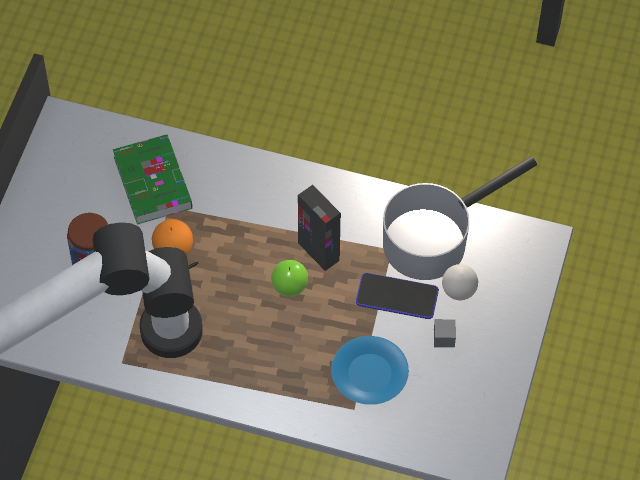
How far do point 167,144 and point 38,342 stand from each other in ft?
1.646

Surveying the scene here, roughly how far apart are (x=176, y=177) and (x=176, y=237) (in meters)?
0.172

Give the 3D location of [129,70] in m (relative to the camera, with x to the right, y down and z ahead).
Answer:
(-0.504, -0.448, 5.581)

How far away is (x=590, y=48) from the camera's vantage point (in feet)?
18.456

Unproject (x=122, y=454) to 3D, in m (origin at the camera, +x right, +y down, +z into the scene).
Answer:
(-0.469, 0.509, 5.010)

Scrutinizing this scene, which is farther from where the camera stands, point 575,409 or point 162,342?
point 575,409

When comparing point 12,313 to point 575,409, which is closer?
point 12,313

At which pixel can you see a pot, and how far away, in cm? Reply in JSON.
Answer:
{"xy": [433, 225], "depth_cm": 423.9}

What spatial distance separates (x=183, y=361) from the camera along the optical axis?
408.4cm

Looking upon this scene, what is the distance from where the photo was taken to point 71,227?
4.075 m

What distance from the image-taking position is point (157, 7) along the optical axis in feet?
18.660

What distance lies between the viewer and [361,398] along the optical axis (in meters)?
4.030

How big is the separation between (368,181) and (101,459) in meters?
1.134

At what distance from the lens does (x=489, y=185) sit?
416.8 cm

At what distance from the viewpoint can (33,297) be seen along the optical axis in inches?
149.39

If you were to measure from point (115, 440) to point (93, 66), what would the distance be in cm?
109.6

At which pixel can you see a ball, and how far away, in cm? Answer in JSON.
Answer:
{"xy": [460, 282], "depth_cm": 410.1}

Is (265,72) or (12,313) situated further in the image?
(265,72)

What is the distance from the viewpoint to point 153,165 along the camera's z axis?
4.279 m
